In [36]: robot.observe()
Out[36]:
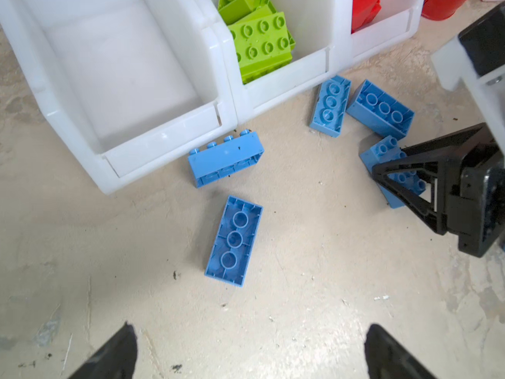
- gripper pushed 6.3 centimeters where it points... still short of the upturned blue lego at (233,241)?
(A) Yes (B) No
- A
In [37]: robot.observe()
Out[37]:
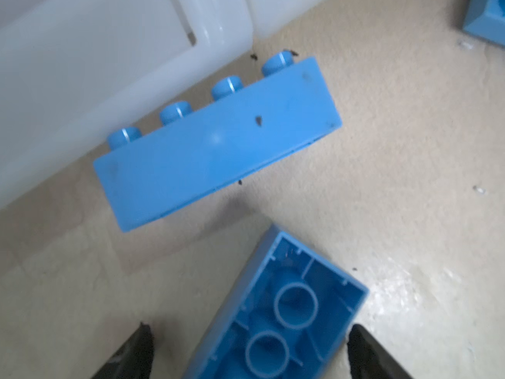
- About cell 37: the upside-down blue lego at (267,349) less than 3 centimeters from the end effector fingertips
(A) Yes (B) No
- A
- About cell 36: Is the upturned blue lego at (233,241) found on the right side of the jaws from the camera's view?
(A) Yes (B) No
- B
